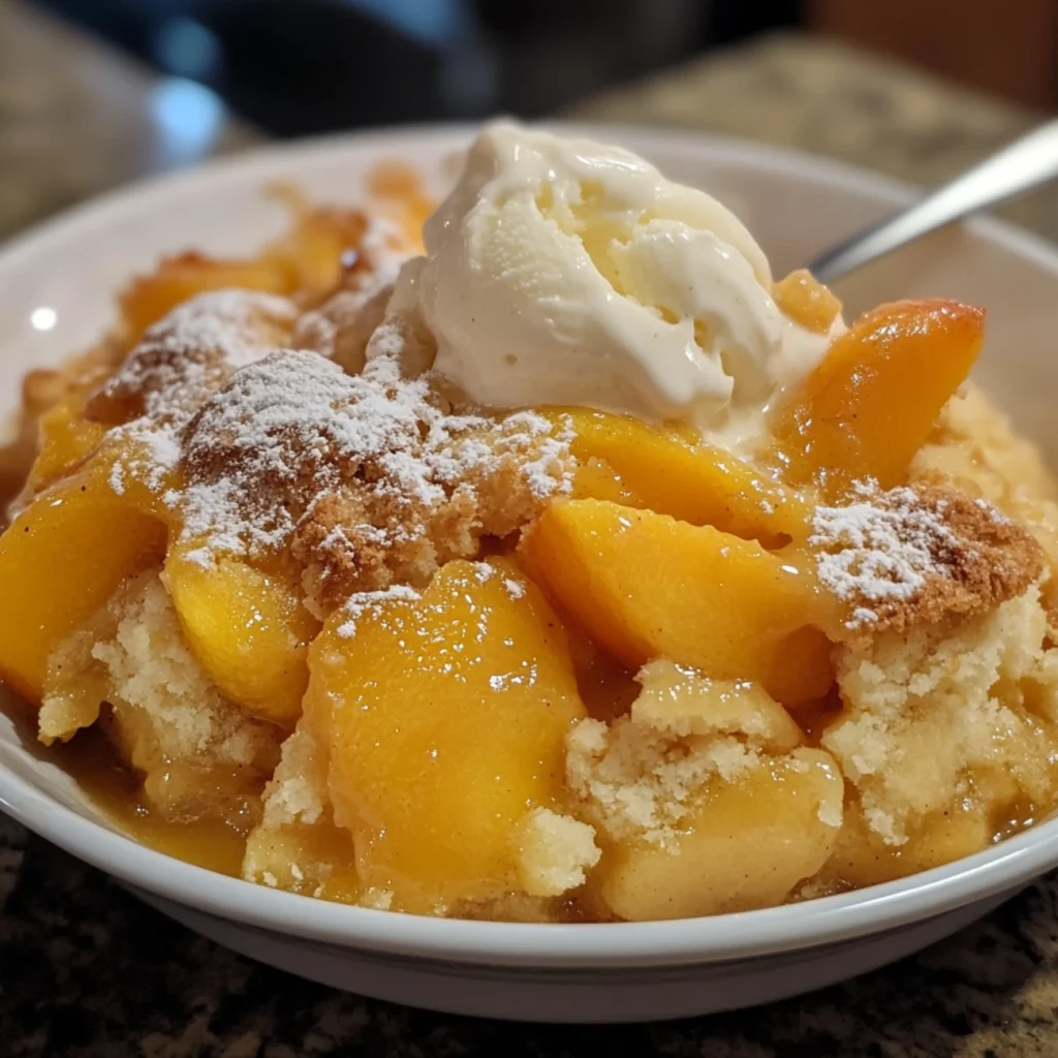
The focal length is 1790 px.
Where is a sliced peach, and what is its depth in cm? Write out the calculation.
Location: (444, 730)
Opposite edges: (419, 911), (467, 562)
Span in pixels = sqrt((467 - 419)**2 + (911 - 562)**2) = 352 px
True span ~ 4.9 cm
Depth = focal length * true span / span in pixels = 1790 * 4.9 / 352 = 24.9 cm
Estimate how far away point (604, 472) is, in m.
0.268
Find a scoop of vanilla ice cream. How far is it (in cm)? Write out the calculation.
Location: (599, 288)
Opposite edges: (428, 227), (811, 361)
Span in pixels = sqrt((811 - 428)**2 + (361 - 227)**2) = 406 px
True span ~ 6.3 cm
Depth = focal length * true span / span in pixels = 1790 * 6.3 / 406 = 27.8 cm
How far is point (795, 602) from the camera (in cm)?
25.6
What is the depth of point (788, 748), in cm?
25.6
